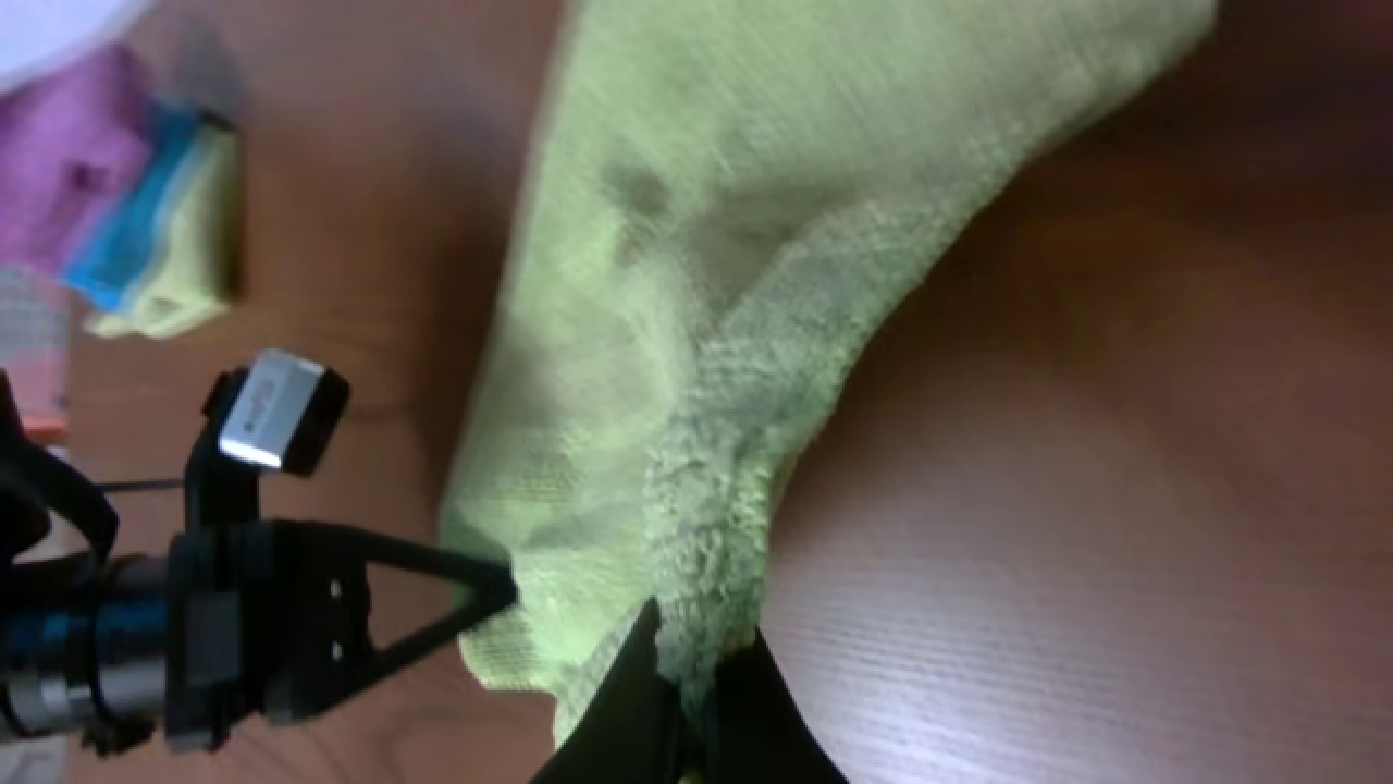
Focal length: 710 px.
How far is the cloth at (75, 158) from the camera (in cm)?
50.9
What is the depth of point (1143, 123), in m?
0.189
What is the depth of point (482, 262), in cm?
35.2
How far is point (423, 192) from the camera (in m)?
0.383
